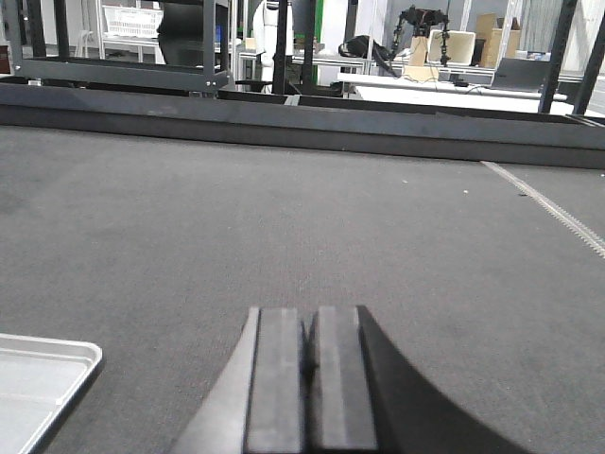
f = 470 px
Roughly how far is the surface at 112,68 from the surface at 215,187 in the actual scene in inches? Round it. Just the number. 43
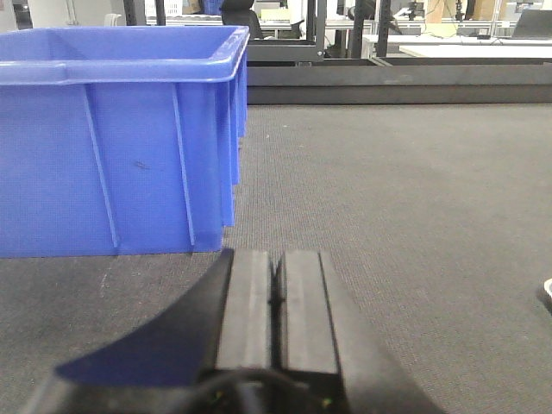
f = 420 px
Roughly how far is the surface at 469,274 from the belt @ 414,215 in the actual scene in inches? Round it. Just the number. 4
